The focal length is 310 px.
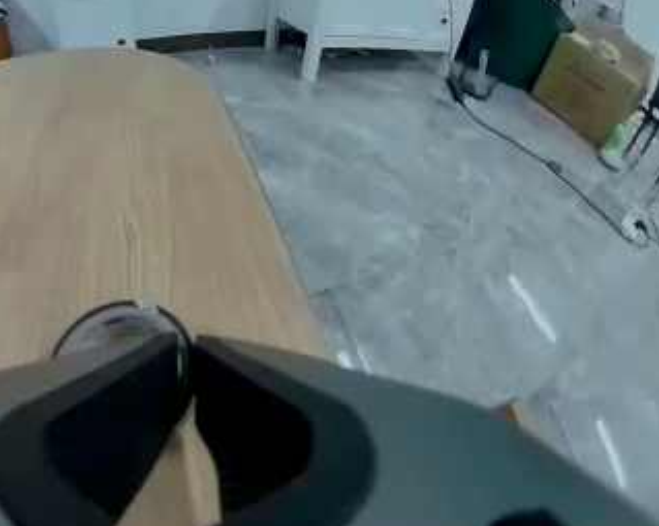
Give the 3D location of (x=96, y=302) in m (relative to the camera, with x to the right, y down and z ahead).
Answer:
(-0.109, 0.025, 0.124)

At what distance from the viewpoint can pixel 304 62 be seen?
4.074ft

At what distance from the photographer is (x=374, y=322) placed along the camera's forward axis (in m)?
0.71

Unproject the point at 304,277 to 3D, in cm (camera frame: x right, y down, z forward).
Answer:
(-5.3, 3.3, 71.6)

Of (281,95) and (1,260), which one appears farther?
(281,95)

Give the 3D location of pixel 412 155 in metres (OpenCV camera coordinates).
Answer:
(0.306, -0.360, 1.124)

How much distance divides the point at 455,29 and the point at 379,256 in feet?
4.82

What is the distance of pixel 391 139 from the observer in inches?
45.38

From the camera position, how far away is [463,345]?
751 millimetres

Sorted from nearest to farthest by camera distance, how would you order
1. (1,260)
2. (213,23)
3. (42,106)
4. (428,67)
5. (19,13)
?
1. (1,260)
2. (42,106)
3. (19,13)
4. (213,23)
5. (428,67)

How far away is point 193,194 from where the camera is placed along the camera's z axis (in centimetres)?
18.0

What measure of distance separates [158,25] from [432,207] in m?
1.44

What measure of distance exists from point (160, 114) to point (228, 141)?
0.234 ft

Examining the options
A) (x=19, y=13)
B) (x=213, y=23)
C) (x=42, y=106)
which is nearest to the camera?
(x=42, y=106)

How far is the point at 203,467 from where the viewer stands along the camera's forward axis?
111 millimetres

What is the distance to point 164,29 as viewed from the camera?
109.1 centimetres

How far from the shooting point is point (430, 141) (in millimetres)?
1223

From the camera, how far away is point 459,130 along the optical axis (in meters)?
1.35

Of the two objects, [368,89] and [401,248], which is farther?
[368,89]

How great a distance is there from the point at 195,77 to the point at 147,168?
0.519 ft

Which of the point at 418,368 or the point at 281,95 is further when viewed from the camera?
the point at 281,95

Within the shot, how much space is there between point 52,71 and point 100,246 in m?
0.29

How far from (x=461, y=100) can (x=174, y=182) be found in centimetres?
159.8
